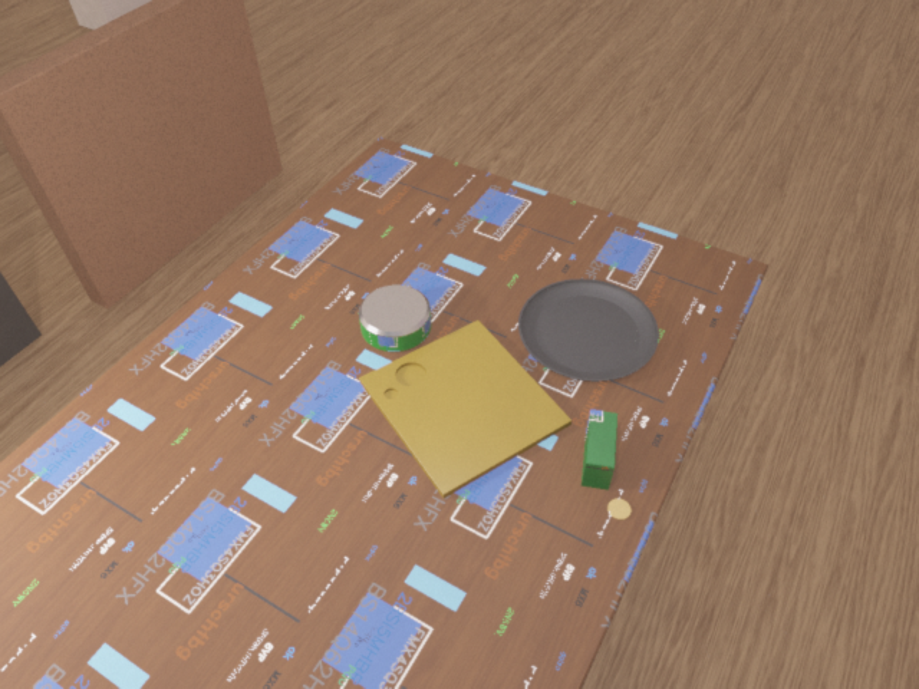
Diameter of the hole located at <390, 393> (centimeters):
1.5
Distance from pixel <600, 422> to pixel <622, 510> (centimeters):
8.7
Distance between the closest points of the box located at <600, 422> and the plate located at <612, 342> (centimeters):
6.2
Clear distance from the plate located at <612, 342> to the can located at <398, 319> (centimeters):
10.4
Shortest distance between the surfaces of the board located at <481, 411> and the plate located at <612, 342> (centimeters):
1.8
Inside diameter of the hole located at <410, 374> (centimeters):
3.5
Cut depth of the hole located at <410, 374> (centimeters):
0.5
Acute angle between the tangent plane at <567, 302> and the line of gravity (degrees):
88
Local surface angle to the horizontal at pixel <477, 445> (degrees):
0
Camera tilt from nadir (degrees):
42
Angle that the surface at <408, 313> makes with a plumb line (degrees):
90
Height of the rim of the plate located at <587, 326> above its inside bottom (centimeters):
1.0
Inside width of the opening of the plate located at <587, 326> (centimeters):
15.9
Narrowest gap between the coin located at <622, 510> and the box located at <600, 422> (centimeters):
1.1
